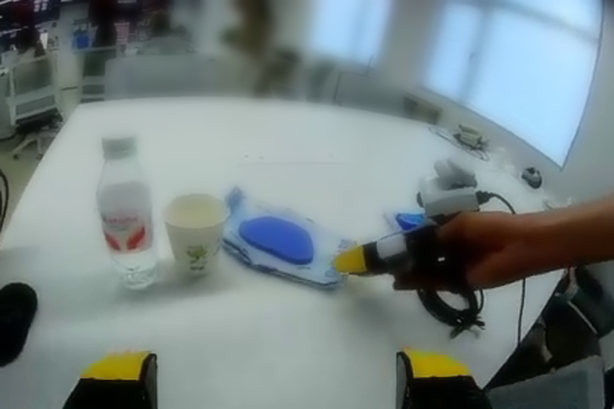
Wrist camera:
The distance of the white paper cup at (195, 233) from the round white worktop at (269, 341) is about 0.134 m.
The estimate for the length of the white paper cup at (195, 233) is 0.089 m.
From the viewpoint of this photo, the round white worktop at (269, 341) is 0.286 m away.
